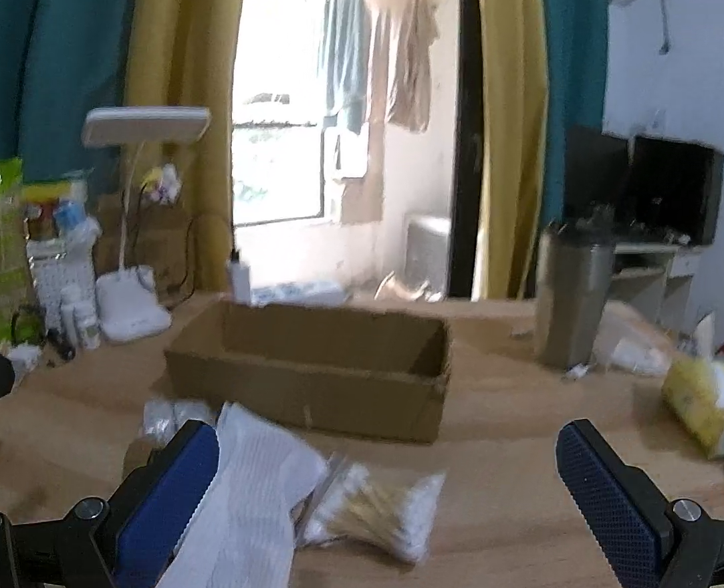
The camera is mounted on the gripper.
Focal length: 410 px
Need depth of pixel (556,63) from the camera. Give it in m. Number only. 0.988
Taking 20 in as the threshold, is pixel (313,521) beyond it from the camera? no
